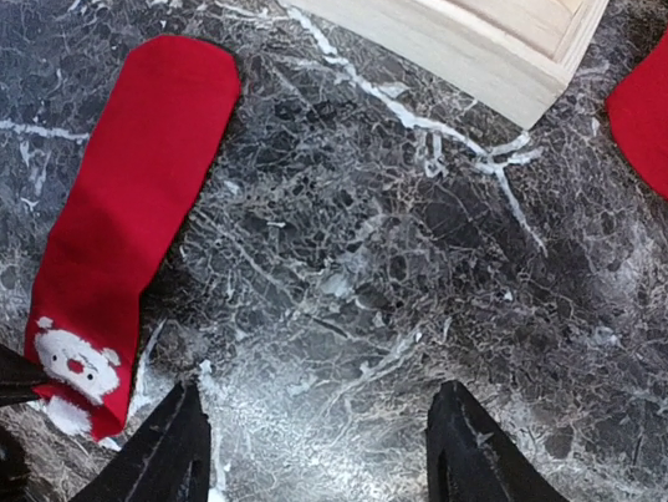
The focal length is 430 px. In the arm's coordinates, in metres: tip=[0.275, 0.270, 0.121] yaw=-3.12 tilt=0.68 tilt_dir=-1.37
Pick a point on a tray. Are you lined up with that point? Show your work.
Tray: at (428, 36)
Going straight down, the gripper lands at: (358, 341)
Gap right in the picture ≈ 0.034 m
Gap up in the picture ≈ 0.125 m
Picture right, in the arm's axes = (cos(yaw), sin(yaw)) = (cos(-3.12), sin(-3.12)) = (-1.000, -0.022)
Picture up, in the arm's axes = (-sin(yaw), cos(yaw)) = (0.022, -1.000)
Move = gap right × picture right + gap up × picture up = 0.034 × (-1.000, -0.022) + 0.125 × (0.022, -1.000) = (-0.031, -0.126) m
Goal = tip + move = (0.275, 0.270) + (-0.031, -0.126) = (0.244, 0.144) m
Length of the move = √((-0.031)² + (-0.126)²) = 0.130 m
Lined up (within 0.02 m)? 0.130 ≥ 0.02, so no
